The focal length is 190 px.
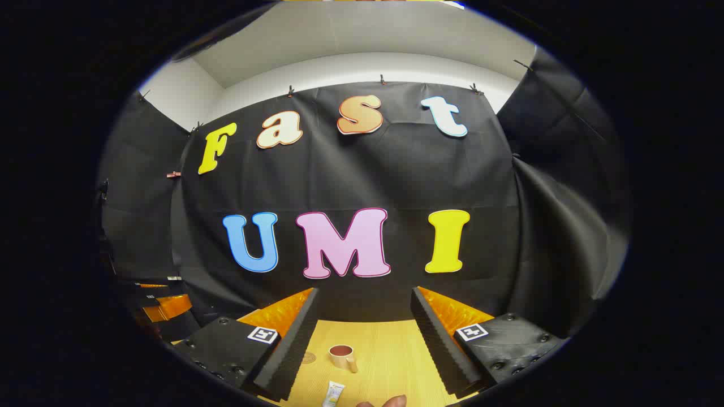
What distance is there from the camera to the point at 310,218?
0.700 metres

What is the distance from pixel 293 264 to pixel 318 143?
0.595 meters

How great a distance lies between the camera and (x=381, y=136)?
693 mm

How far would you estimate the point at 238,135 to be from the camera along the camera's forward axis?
27.63 inches

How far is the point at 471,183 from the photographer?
668 mm

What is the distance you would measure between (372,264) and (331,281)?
0.648ft

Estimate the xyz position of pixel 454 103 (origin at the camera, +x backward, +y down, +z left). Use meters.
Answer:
(-0.692, -0.607, -0.466)

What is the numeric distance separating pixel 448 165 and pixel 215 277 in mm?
1367

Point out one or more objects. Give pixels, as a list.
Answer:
- white wall (362, 65)

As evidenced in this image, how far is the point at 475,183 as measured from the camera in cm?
66.7

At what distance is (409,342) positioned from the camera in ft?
1.698

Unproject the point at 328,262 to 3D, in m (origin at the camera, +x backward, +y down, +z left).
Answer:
(-0.706, 0.253, 0.140)

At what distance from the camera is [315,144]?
70.7 cm

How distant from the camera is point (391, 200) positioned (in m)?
0.701

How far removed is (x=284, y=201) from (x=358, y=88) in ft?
2.348
